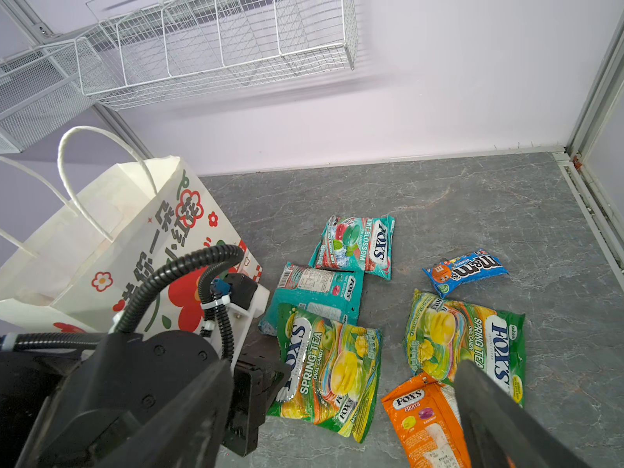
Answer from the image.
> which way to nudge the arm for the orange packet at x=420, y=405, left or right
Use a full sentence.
The side of the gripper that the orange packet at x=420, y=405 is on is the right.
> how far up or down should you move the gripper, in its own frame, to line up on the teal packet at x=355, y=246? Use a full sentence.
In the tool frame, the vertical correction needed to align with the teal packet at x=355, y=246 is 6.4 inches down.
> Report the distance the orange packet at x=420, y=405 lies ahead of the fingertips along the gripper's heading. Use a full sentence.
The remaining forward travel before the fingers are even with the orange packet at x=420, y=405 is 5.3 inches.
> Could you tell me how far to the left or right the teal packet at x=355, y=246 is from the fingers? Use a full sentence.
The TCP must translate sideways to align with the teal packet at x=355, y=246, by 1.1 inches right.
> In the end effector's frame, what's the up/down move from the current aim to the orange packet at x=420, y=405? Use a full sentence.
Relative to where the jaws point in the wrist view, the orange packet at x=420, y=405 is 9.7 inches down.
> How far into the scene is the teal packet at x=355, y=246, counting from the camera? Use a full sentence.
The range from the camera to the teal packet at x=355, y=246 is 19.1 inches.
